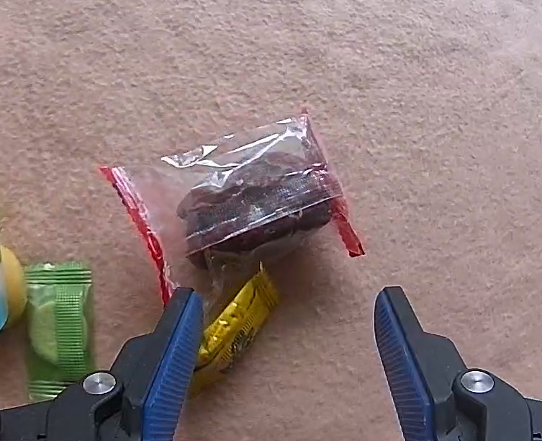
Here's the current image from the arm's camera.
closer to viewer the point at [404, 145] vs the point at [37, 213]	the point at [37, 213]
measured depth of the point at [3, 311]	4.3 inches
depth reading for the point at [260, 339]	5.8 inches
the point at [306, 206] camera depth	5.2 inches
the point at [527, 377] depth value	6.6 inches
